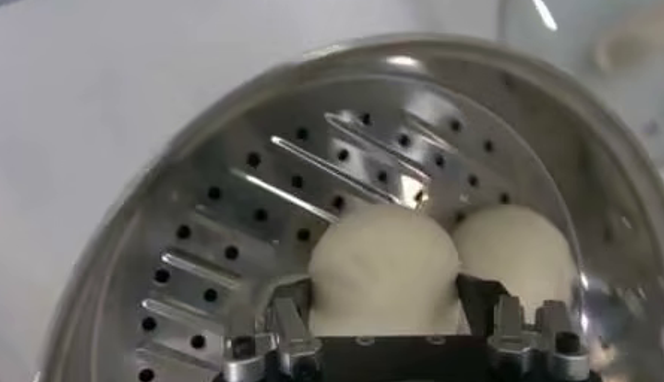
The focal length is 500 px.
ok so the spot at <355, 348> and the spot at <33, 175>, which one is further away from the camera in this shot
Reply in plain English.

Measured from the camera, the farther of the spot at <355, 348> and the spot at <33, 175> is the spot at <33, 175>.

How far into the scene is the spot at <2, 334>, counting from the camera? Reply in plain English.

Seen from the camera, the spot at <2, 334> lies at a depth of 35.8 centimetres.

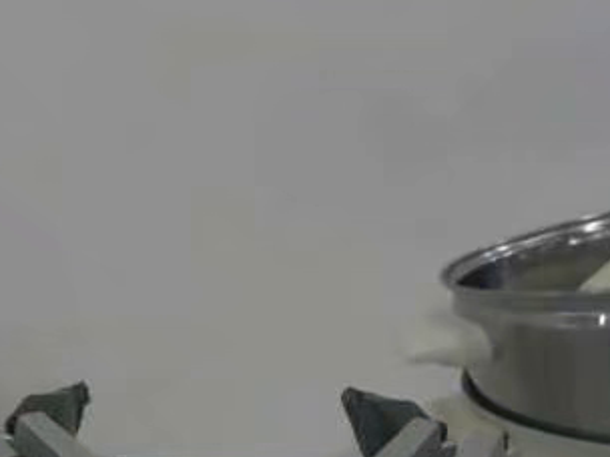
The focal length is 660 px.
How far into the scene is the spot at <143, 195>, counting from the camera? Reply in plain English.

Seen from the camera, the spot at <143, 195> lies at a depth of 68.3 centimetres.

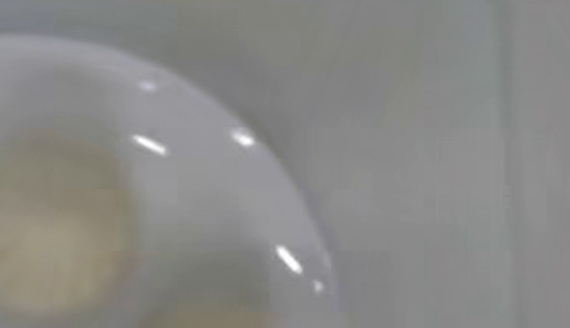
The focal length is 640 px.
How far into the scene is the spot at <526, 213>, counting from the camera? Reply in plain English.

Seen from the camera, the spot at <526, 213> lies at a depth of 53.4 centimetres.

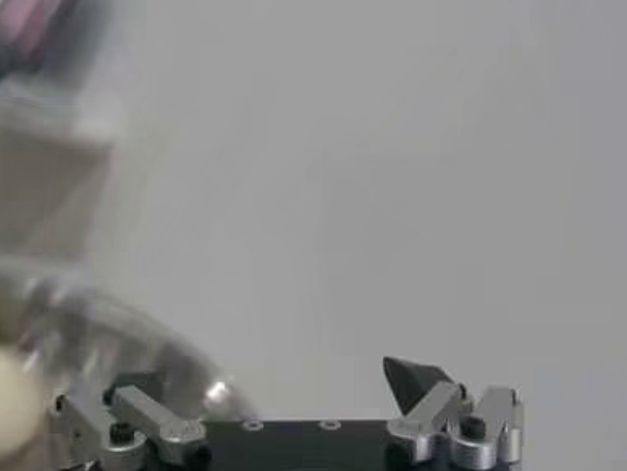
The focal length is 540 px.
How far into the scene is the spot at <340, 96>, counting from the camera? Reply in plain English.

Seen from the camera, the spot at <340, 96> lies at a depth of 58.0 centimetres.

